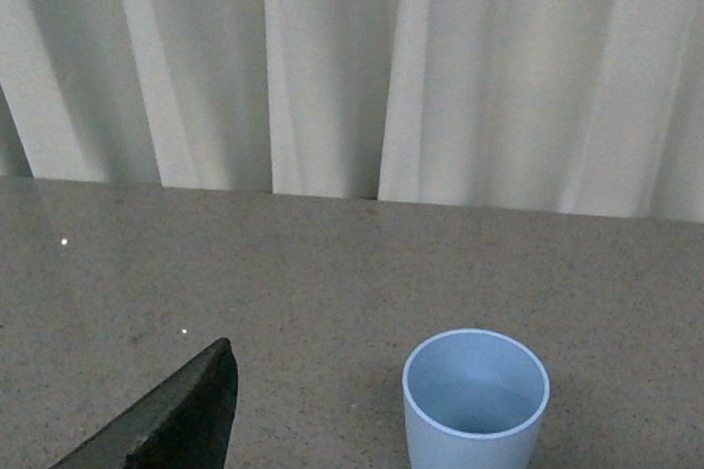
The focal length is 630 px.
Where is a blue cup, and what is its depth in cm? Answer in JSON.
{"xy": [473, 383], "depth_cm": 38.1}
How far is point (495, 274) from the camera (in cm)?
59.3
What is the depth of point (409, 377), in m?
0.337
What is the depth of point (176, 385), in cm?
8.5
